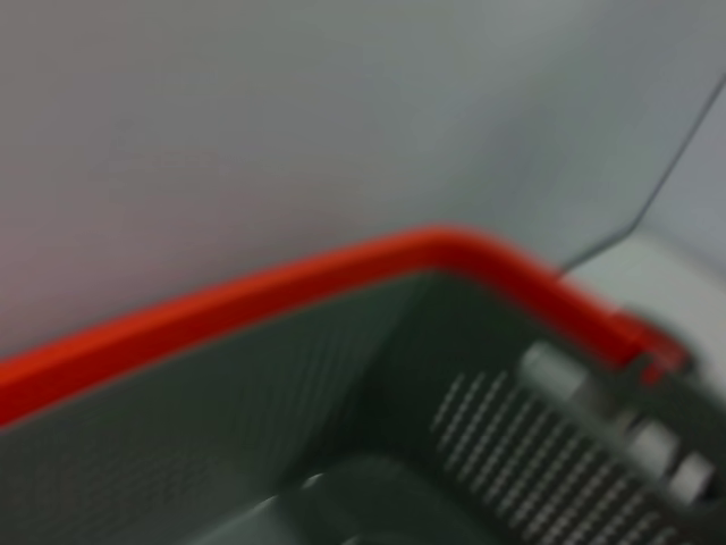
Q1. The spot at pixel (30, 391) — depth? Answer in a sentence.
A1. The spot at pixel (30, 391) has a depth from the camera of 9.2 in.

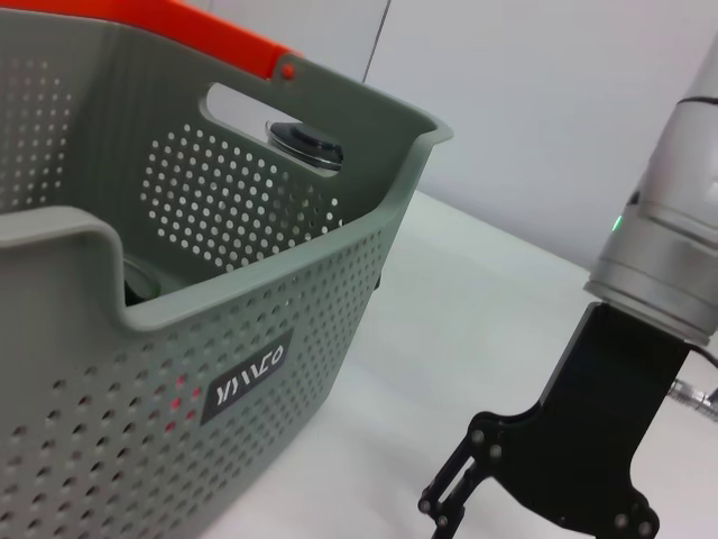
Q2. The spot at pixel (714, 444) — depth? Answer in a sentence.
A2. The spot at pixel (714, 444) has a depth from the camera of 22.2 in.

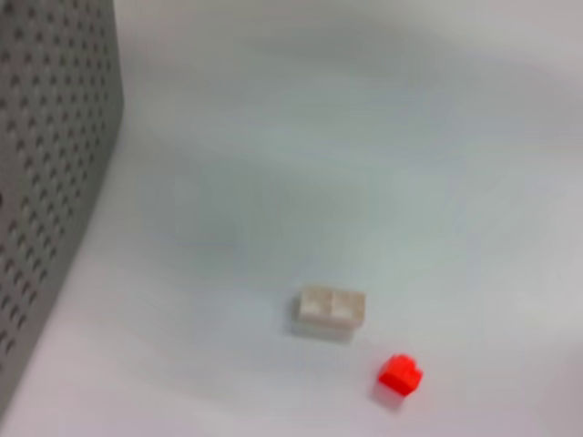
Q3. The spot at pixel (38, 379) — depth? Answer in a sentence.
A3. The spot at pixel (38, 379) has a depth from the camera of 9.5 in.

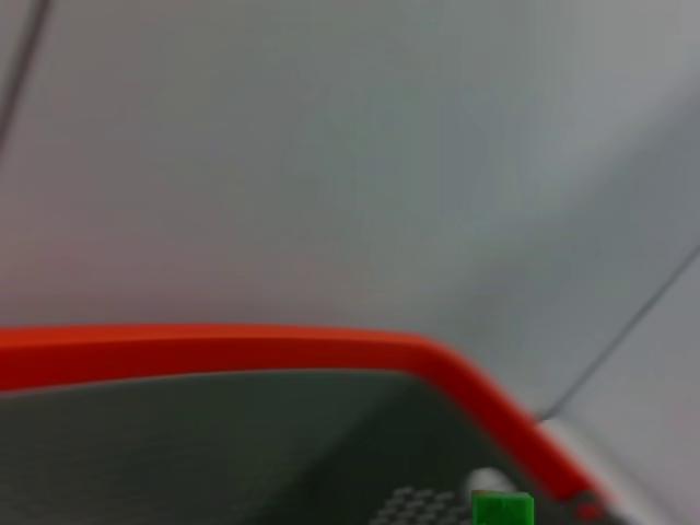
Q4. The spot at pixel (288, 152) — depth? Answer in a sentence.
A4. The spot at pixel (288, 152) has a depth from the camera of 11.6 in.

